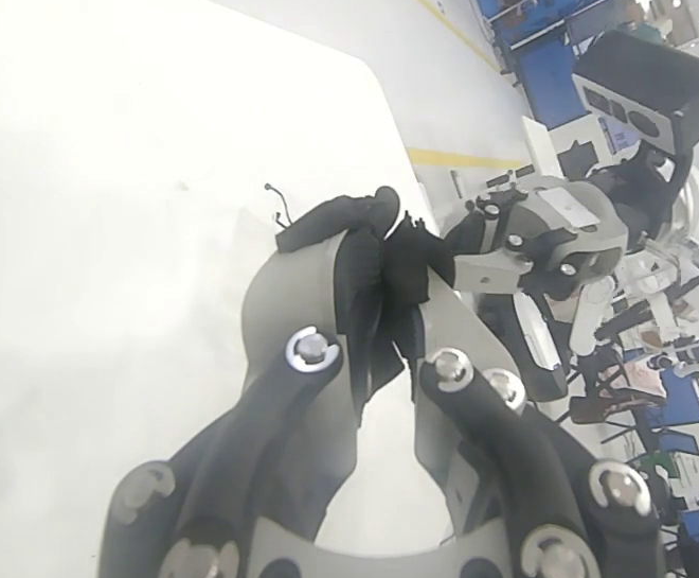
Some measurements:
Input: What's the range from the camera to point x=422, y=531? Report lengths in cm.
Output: 49.0 cm
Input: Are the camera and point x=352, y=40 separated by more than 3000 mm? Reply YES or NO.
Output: NO
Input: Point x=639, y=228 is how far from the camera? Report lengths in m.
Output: 0.275 m
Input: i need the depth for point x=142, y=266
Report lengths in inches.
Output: 12.5 in
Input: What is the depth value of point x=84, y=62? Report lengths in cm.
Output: 32.1 cm
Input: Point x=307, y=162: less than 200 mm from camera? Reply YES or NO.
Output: NO
